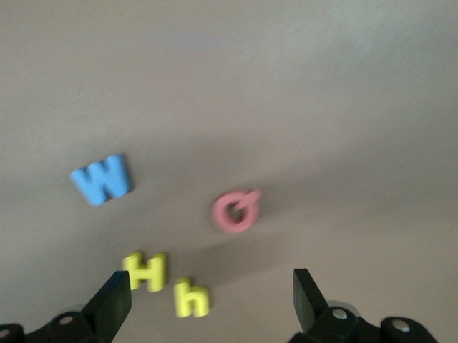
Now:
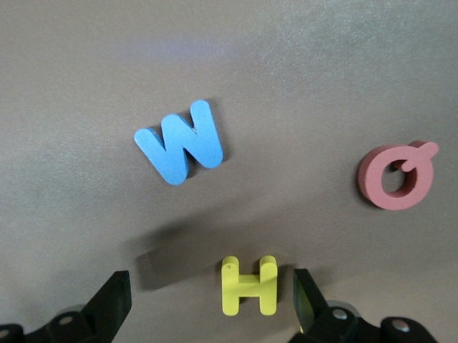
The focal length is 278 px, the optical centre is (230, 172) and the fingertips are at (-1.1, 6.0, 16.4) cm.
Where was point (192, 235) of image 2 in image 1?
[105, 237]
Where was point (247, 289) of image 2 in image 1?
[142, 273]
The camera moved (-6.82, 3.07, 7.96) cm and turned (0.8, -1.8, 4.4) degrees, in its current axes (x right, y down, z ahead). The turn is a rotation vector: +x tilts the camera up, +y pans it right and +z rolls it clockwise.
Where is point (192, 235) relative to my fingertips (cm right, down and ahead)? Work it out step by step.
Match in image 1: (105, 237)
Lens distortion: small
Without the rotation = (105, 237) rotated by (-0.8, 1.8, -4.4) degrees = (120, 249)
Disparity in x = 120 - 192 = -72 px
Pixels from centre = 120 - 230 = -110 px
Depth = (focal length * move right - pixels from centre * move ahead) / disparity = (278 * (-6.82) - (-110) * 7.96) / (-72) = (-1895.96 - (-875.6)) / (-72) = -1020.36 / (-72) = 14.2 cm
Right of the camera = (x - centre x) * depth / focal length = (192 - 230) * 14.2 / 278 = -1.9 cm
Down from the camera = (y - centre y) * depth / focal length = (235 - 172) * 14.2 / 278 = 3.2 cm
Offset = (right, down, depth) - fingertips = (-1.9, 3.2, 14.2) - (-1.1, 6.0, 16.4) = (-0.8, -2.8, -2.2) cm
Between the fingers? no
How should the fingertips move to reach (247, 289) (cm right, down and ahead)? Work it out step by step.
Match in image 1: (142, 273)
Lens distortion: small
Without the rotation = (142, 273) rotated by (-0.8, 1.8, -4.4) degrees = (159, 283)
Disparity in x = 159 - 247 = -88 px
Pixels from centre = 159 - 230 = -71 px
Depth = (focal length * move right - pixels from centre * move ahead) / disparity = (278 * (-6.82) - (-71) * 7.96) / (-88) = (-1895.96 - (-565.16)) / (-88) = -1330.8 / (-88) = 15.1 cm
Right of the camera = (x - centre x) * depth / focal length = (247 - 230) * 15.1 / 278 = 0.9 cm
Down from the camera = (y - centre y) * depth / focal length = (289 - 172) * 15.1 / 278 = 6.4 cm
Offset = (right, down, depth) - fingertips = (0.9, 6.4, 15.1) - (-1.1, 6.0, 16.4) = (2.0, 0.4, -1.3) cm
Between the fingers? maybe
